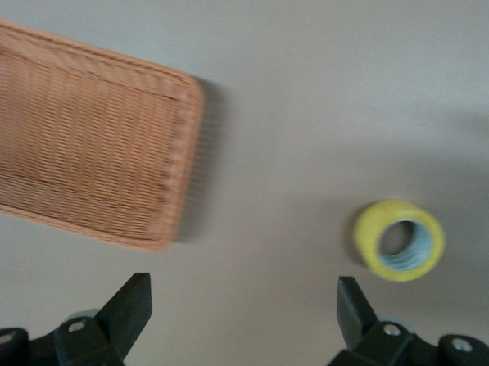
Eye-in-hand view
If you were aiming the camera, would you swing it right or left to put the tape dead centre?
Right.
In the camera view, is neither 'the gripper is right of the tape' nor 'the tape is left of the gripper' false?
No.
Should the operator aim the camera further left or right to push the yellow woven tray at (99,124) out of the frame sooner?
Right.
